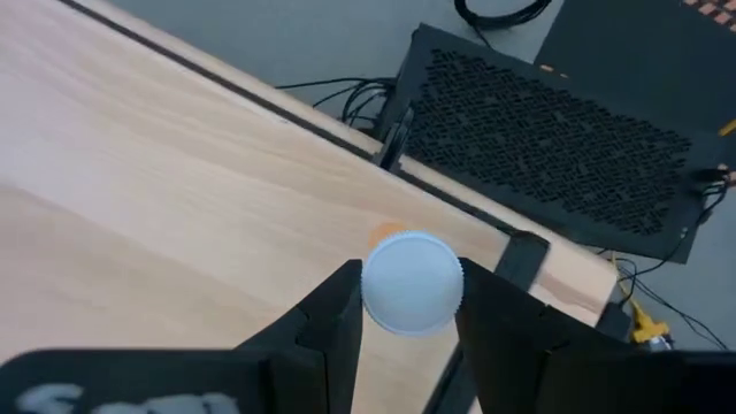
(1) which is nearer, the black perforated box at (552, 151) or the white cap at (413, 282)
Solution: the white cap
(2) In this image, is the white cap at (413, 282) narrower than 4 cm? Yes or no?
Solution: yes
